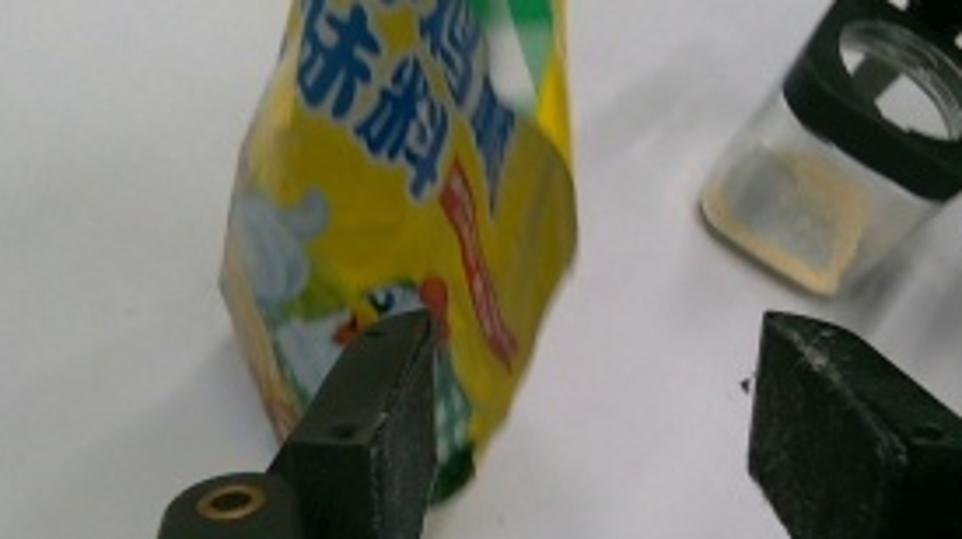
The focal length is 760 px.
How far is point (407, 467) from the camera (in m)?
0.09
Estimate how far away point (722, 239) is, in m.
0.32
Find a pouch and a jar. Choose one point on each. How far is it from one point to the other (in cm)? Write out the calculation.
Pouch: pixel (390, 204), depth ~ 15.2 cm
Jar: pixel (848, 152), depth ~ 25.6 cm
Difference across the image ~ 14.3 cm
Depth difference = 25.6 - 15.2 = 10.4 cm
Straight-line distance = sqrt(difference across the image**2 + depth difference**2) = sqrt(14.3**2 + 10.4**2) = 17.7 cm
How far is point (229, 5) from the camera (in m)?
0.30
